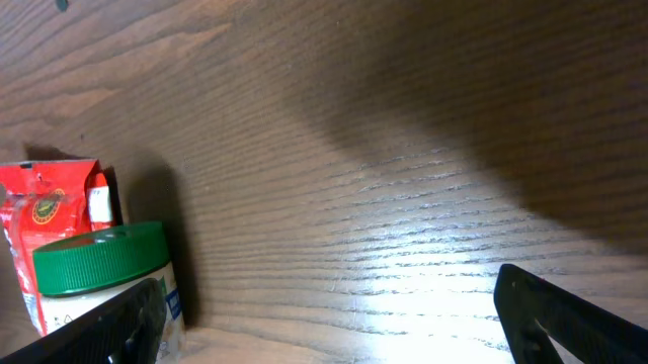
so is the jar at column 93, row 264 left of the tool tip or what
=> yes
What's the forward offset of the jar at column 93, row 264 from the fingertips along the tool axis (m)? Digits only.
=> 0.06
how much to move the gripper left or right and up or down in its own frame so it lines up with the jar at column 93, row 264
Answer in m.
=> 0.12 to the left, 0.04 down
